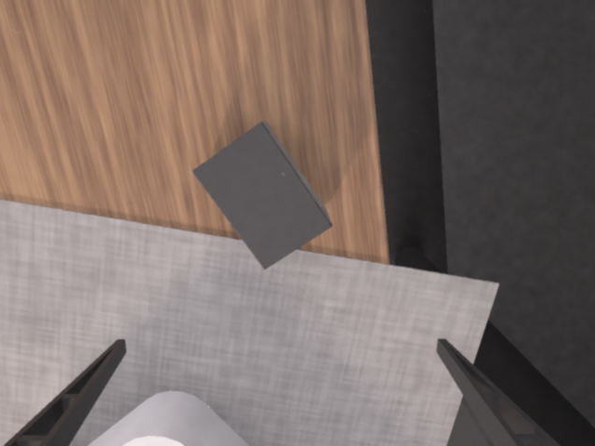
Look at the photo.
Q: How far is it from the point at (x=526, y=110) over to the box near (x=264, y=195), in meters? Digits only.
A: 0.688
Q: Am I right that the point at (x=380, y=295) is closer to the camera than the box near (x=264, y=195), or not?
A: nope
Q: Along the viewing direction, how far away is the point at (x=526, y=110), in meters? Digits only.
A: 0.713
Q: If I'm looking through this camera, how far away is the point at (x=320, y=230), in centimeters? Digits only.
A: 20.2
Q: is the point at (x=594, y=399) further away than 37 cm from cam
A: yep
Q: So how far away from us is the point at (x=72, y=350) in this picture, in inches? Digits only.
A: 10.3
